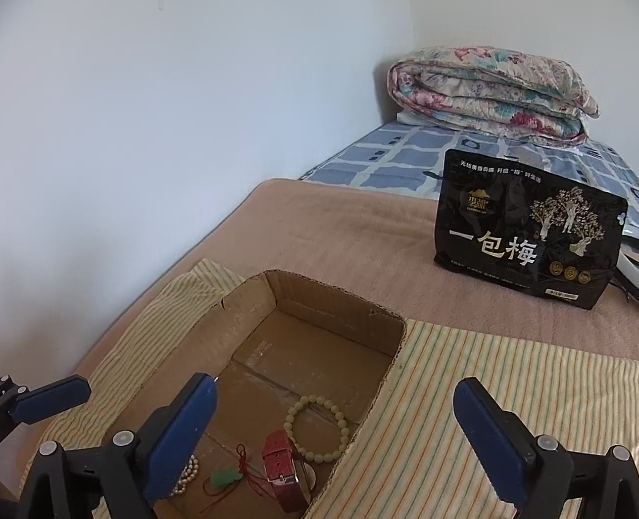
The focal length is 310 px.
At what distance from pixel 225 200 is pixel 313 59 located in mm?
439

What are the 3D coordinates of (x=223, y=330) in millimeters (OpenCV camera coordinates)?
(-98, 70, 293)

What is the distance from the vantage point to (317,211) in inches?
20.72

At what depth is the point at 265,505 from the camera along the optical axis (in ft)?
0.588

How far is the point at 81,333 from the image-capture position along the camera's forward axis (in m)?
0.353

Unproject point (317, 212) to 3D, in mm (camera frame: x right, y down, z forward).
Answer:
(-5, -81, 523)

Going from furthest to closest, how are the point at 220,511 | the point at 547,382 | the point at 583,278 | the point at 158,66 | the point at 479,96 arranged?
the point at 479,96 > the point at 158,66 > the point at 583,278 > the point at 547,382 > the point at 220,511

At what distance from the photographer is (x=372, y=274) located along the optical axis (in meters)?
0.381

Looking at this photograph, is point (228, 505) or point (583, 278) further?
point (583, 278)

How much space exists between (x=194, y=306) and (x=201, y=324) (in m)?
0.116

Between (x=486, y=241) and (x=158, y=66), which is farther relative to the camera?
(x=158, y=66)

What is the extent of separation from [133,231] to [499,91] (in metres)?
1.068

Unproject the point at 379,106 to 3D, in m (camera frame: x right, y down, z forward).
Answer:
(0.217, -0.575, 1.019)

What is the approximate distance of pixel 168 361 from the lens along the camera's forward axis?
0.241 metres

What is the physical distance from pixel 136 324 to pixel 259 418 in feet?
0.811

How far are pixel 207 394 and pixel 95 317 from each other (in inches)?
16.30

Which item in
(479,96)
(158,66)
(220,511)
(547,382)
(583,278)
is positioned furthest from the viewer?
(479,96)

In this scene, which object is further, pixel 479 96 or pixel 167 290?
pixel 479 96

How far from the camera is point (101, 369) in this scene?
12.50 inches

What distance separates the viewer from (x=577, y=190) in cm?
23.4

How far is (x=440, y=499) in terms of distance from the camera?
16.3 cm

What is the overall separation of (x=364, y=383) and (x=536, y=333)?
201 mm

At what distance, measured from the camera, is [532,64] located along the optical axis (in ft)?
2.060
